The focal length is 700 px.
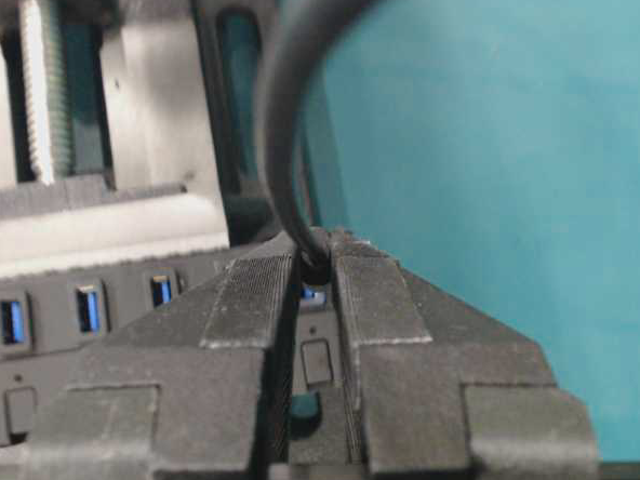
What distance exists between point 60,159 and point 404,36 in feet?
0.481

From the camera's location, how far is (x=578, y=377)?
0.267 meters

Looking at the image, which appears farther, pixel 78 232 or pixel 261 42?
pixel 261 42

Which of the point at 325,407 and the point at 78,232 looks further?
the point at 325,407

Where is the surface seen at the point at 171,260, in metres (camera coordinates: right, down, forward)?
(-0.044, 0.006, 0.206)

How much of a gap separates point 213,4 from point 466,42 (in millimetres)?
104

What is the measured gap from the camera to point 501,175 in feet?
0.919

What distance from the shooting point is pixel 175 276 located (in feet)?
0.668

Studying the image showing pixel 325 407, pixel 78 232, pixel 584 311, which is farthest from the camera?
pixel 584 311

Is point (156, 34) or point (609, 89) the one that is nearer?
point (156, 34)

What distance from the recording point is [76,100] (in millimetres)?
266

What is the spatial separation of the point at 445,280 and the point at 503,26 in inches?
4.35

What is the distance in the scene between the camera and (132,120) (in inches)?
9.42

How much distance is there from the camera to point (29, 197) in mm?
211

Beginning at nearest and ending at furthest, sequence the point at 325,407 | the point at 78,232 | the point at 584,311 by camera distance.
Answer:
the point at 78,232
the point at 325,407
the point at 584,311

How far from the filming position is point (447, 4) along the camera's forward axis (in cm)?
29.2

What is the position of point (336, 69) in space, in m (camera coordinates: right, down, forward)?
(0.007, -0.069, 0.282)

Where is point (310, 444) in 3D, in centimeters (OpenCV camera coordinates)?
(-0.3, 7.1, 24.3)

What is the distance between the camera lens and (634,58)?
0.964 ft

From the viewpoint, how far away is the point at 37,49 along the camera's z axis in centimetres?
22.6

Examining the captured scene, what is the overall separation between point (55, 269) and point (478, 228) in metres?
0.157

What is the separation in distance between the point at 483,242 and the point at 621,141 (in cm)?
7.3

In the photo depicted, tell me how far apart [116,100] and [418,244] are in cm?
12.3
